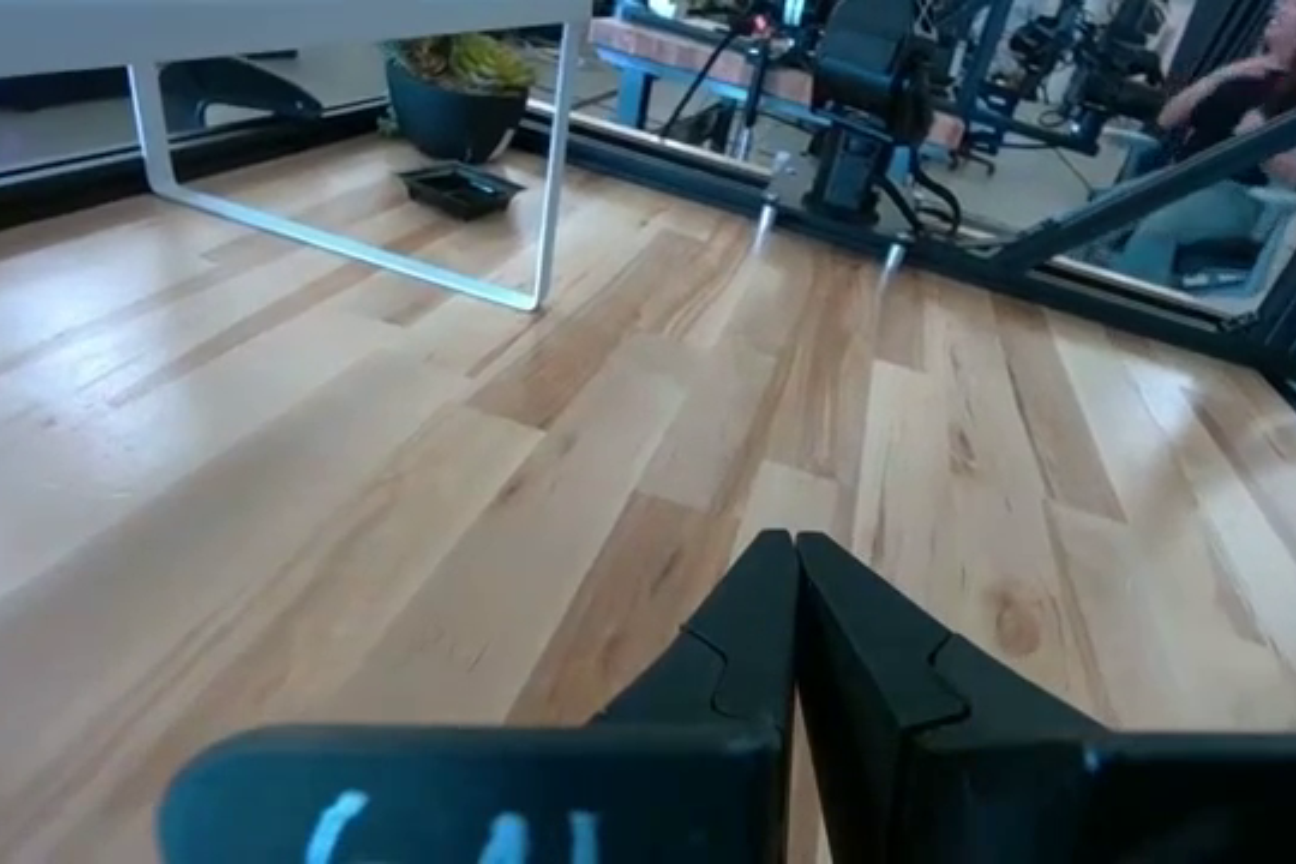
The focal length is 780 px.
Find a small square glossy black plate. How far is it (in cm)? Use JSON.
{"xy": [469, 193], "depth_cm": 52.5}
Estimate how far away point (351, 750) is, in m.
0.034
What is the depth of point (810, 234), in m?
0.653
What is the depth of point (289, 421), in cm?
30.1
